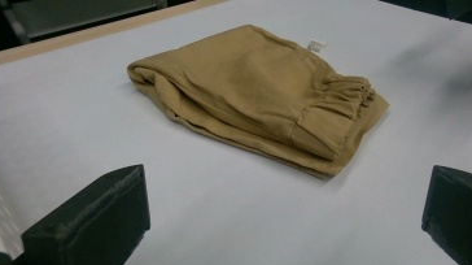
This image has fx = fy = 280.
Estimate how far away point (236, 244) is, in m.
0.179
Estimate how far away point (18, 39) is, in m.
1.255
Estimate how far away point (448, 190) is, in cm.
7.1
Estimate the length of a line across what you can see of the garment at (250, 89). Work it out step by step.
Actual size ≈ 22.2 cm
Edges: (163, 52), (363, 137)
Size in the image = sqrt((363 - 163)^2 + (137 - 52)^2) = 217 px
